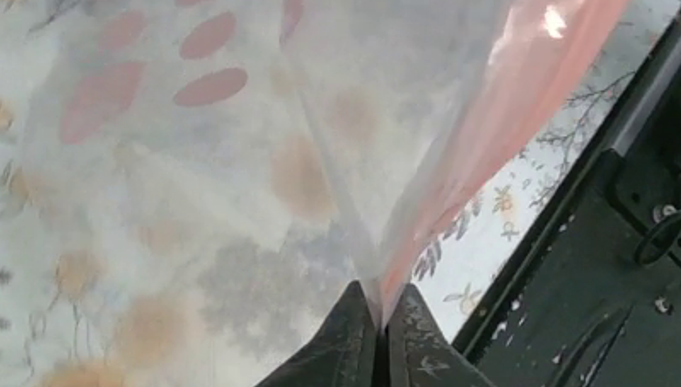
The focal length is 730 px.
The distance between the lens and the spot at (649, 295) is 412 millimetres.
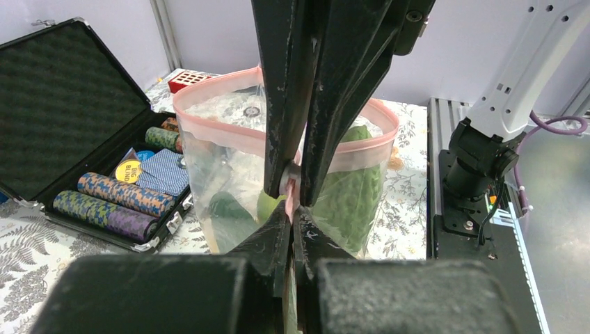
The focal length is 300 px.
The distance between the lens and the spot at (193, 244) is 457 millimetres.
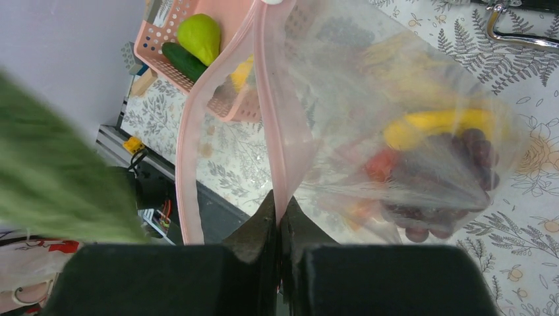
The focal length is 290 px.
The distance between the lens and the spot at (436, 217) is 330 millimetres.
